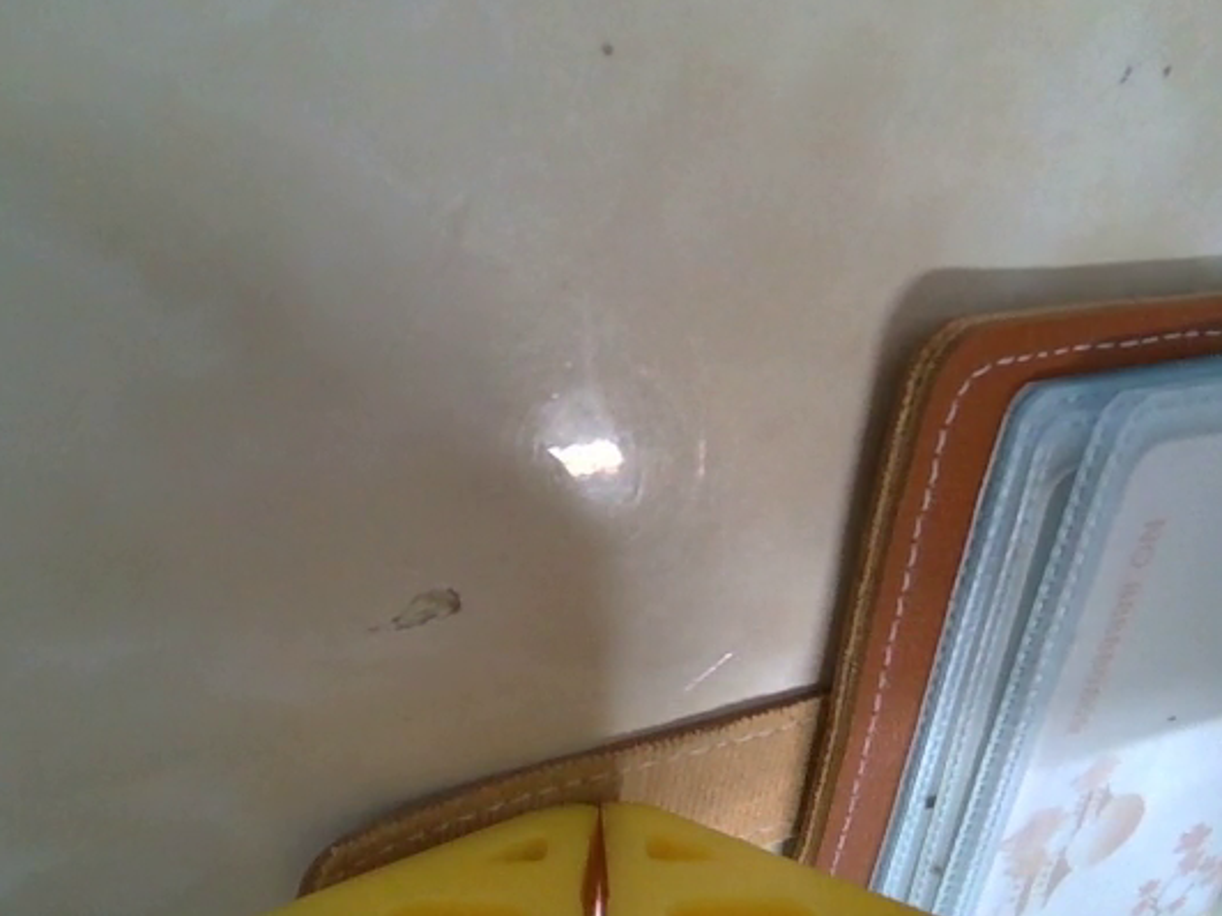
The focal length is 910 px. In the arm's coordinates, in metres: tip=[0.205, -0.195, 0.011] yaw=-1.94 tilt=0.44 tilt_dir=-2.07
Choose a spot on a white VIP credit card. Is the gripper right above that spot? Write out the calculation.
White VIP credit card: at (1181, 650)
Spot straight below the gripper: (594, 838)
Offset right in the picture ≈ 0.064 m
Offset up in the picture ≈ 0.016 m
Picture right, in the arm's axes = (cos(yaw), sin(yaw)) = (cos(-1.94), sin(-1.94)) = (-0.361, -0.933)
Picture up, in the arm's axes = (-sin(yaw), cos(yaw)) = (0.933, -0.361)
Move = offset right × picture right + offset up × picture up = 0.064 × (-0.361, -0.933) + 0.016 × (0.933, -0.361) = (-0.008, -0.065) m
Goal = tip + move = (0.205, -0.195) + (-0.008, -0.065) = (0.197, -0.260) m
Distance to move = √((-0.008)² + (-0.065)²) = 0.065 m
Lined up (within 0.02 m)? 0.065 ≥ 0.02, so no
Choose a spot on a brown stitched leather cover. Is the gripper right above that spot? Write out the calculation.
Brown stitched leather cover: at (976, 367)
Spot straight below the gripper: (594, 838)
Offset right in the picture ≈ 0.033 m
Offset up in the picture ≈ 0.049 m
Picture right, in the arm's axes = (cos(yaw), sin(yaw)) = (cos(-1.94), sin(-1.94)) = (-0.361, -0.933)
Picture up, in the arm's axes = (-sin(yaw), cos(yaw)) = (0.933, -0.361)
Move = offset right × picture right + offset up × picture up = 0.033 × (-0.361, -0.933) + 0.049 × (0.933, -0.361) = (0.034, -0.048) m
Goal = tip + move = (0.205, -0.195) + (0.034, -0.048) = (0.239, -0.243) m
Distance to move = √(0.034² + (-0.048)²) = 0.059 m
Lined up (within 0.02 m)? 0.059 ≥ 0.02, so no
